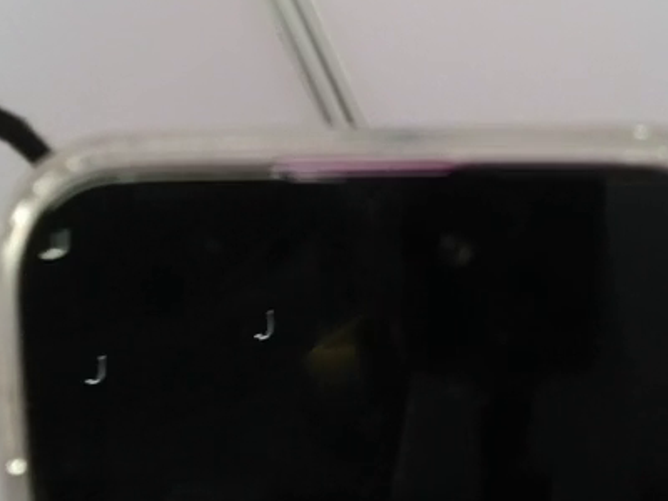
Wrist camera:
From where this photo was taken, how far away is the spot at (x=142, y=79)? About 30.8 in.
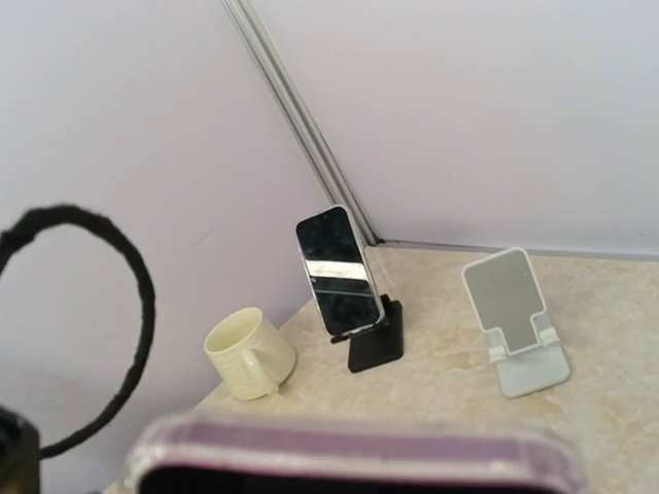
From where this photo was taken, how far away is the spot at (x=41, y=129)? About 25.0 in.
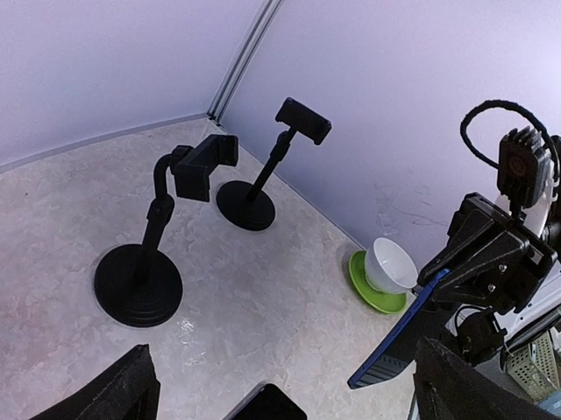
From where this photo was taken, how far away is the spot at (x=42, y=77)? About 12.8 in.
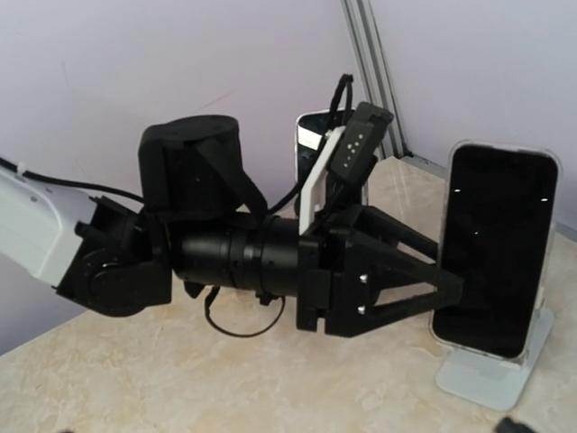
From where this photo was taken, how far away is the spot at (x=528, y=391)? About 12.3 in.
